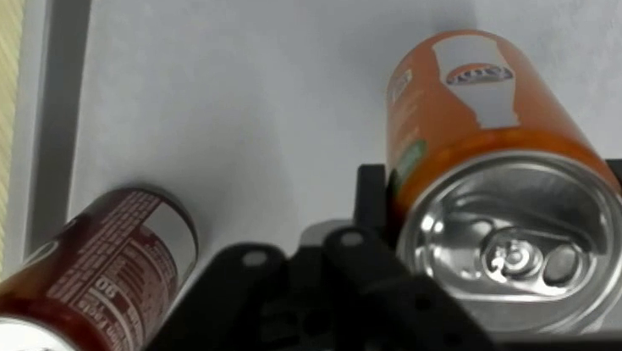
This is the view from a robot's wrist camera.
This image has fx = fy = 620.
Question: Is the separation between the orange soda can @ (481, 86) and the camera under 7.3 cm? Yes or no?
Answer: no

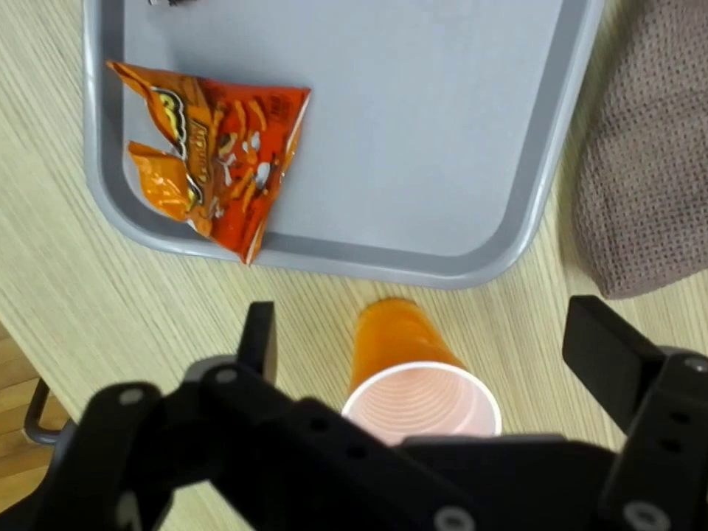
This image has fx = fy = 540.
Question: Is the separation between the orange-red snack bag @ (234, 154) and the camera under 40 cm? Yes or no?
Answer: yes

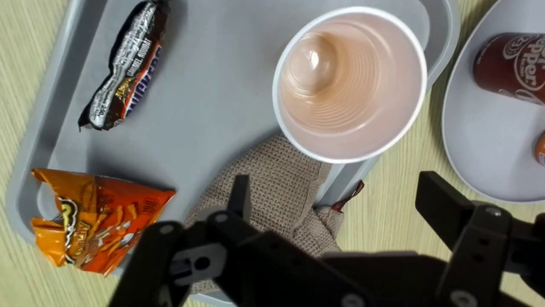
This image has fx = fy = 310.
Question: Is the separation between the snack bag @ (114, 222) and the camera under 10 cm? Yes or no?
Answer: no

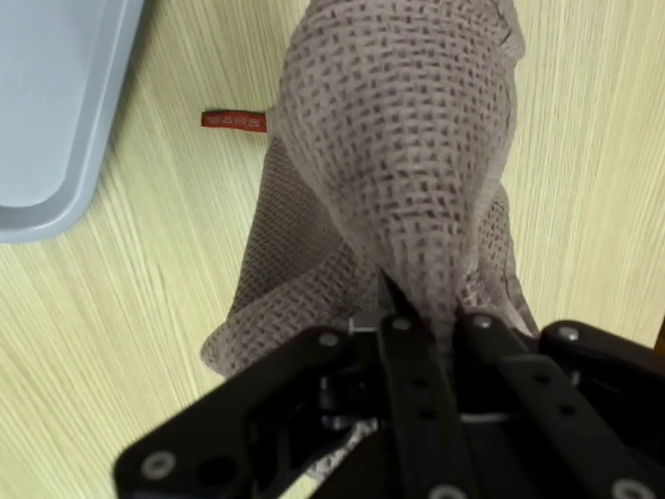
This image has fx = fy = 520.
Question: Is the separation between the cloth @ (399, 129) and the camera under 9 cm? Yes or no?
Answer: no

